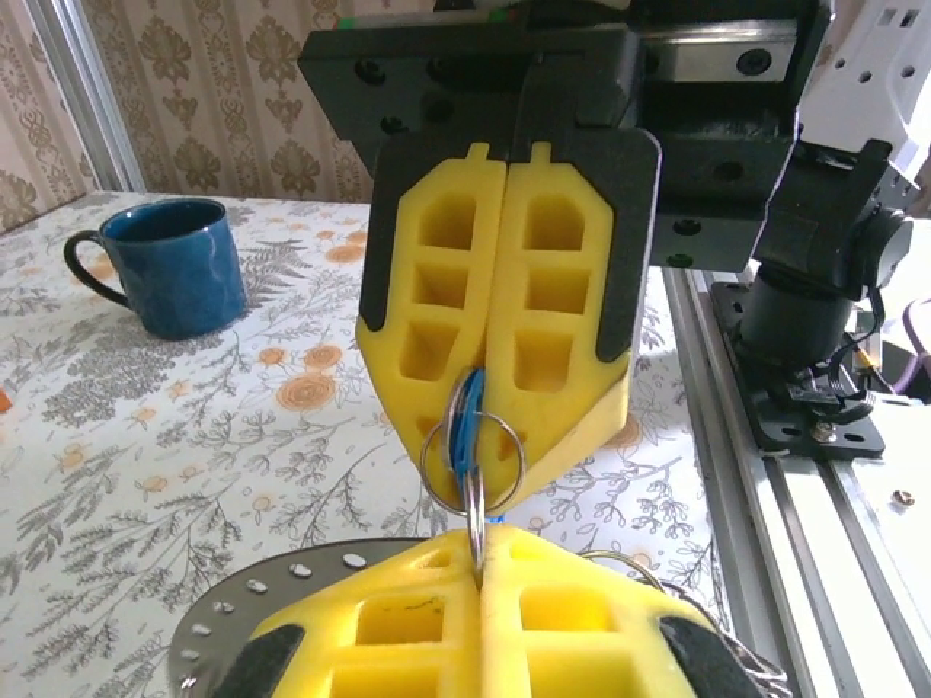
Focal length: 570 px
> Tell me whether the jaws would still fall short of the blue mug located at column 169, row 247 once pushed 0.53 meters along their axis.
No
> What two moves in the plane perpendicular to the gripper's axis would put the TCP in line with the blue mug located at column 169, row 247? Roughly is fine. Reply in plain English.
Aligning the claw with the blue mug located at column 169, row 247 in the tool frame takes 0.21 meters left and 0.04 meters down.
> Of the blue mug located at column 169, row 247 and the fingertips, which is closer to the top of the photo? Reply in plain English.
The blue mug located at column 169, row 247 is nearer the top of the photo than the fingertips.
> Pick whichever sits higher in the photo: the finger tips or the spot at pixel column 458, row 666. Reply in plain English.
The finger tips are higher in the photo.
